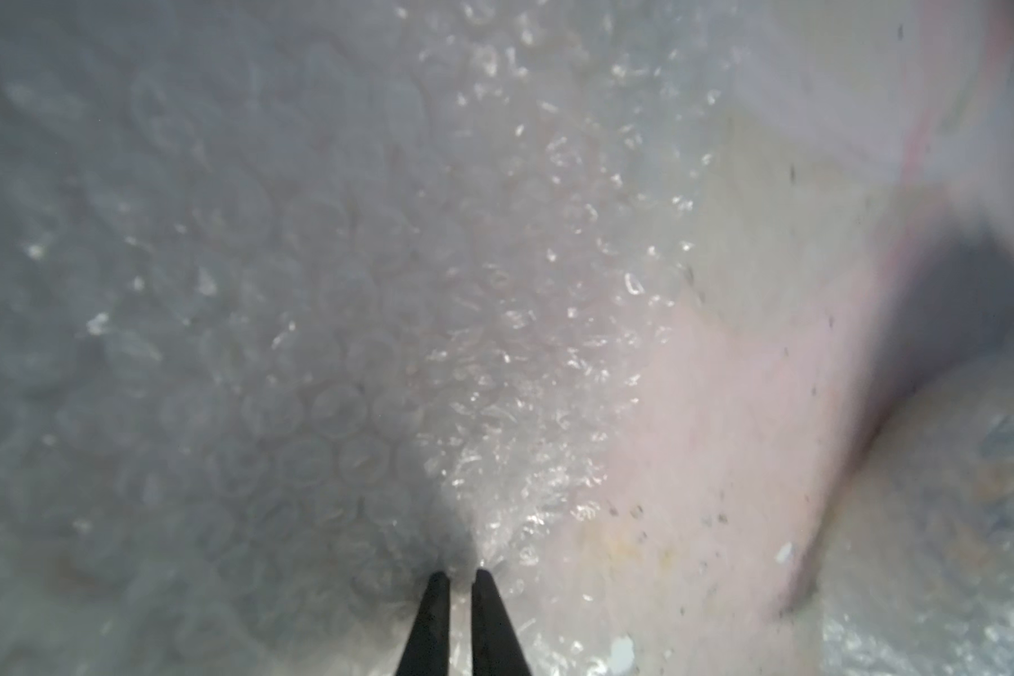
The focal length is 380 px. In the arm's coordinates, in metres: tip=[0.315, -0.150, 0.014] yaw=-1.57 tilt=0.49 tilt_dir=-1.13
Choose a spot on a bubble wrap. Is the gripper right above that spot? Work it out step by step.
Bubble wrap: pixel (310, 238)
Where the gripper would land: (463, 572)
Error right in the picture ≈ -0.028 m
Error up in the picture ≈ 0.076 m
Picture right, in the arm's axes = (cos(yaw), sin(yaw)) = (cos(-1.57), sin(-1.57)) = (0.001, -1.000)
Picture up, in the arm's axes = (-sin(yaw), cos(yaw)) = (1.000, 0.001)
Move = error right × picture right + error up × picture up = -0.028 × (0.001, -1.000) + 0.076 × (1.000, 0.001) = (0.076, 0.028) m
Goal = tip + move = (0.315, -0.150) + (0.076, 0.028) = (0.391, -0.122) m
Distance to move = √(0.076² + 0.028²) = 0.081 m
Lined up (within 0.02 m)? 0.081 ≥ 0.02, so no
